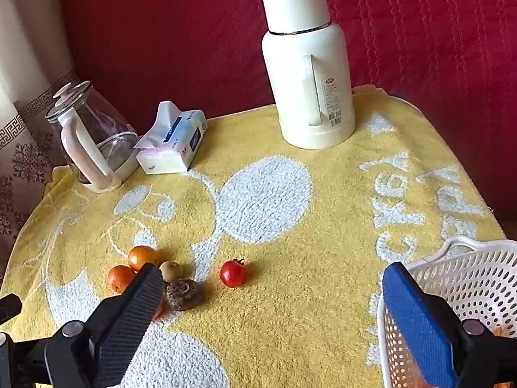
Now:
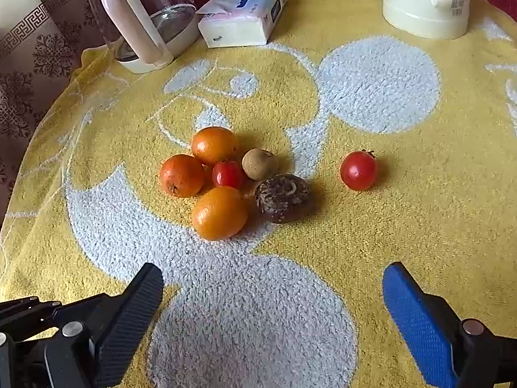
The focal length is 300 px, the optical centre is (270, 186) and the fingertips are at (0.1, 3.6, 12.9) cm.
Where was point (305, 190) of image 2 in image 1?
[195, 289]
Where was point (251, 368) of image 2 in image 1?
out of view
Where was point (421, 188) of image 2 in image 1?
[280, 282]
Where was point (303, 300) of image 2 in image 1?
[196, 360]
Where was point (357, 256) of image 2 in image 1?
[230, 331]
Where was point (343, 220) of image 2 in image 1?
[223, 307]
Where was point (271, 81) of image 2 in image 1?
[184, 206]
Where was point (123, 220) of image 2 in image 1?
[86, 308]
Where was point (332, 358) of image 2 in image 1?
out of view
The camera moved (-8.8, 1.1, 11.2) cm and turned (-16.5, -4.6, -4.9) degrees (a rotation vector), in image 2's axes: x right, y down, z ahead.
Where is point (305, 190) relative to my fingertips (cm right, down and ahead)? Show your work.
Same point in image 1: (195, 289)
Lens distortion: too large to triangulate
Depth ~ 22.0 cm
Right of the camera = (x - centre x) * depth / focal length = (305 - 270) * 22.0 / 300 = 2.6 cm
Down from the camera = (y - centre y) * depth / focal length = (190 - 186) * 22.0 / 300 = 0.3 cm
Offset = (right, down, depth) - fingertips = (2.6, 0.3, 22.0) - (0.1, 3.6, 12.9) = (2.5, -3.3, 9.1) cm
Between the fingers? no
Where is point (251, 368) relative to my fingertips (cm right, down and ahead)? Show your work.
Same point in image 1: out of view, so can't triangulate
Depth ~ 17.8 cm
Right of the camera ~ -1.3 cm
Down from the camera ~ 12.5 cm
Offset = (right, down, depth) - fingertips = (-1.3, 12.5, 17.8) - (0.1, 3.6, 12.9) = (-1.4, 8.9, 4.9) cm
Between the fingers? no
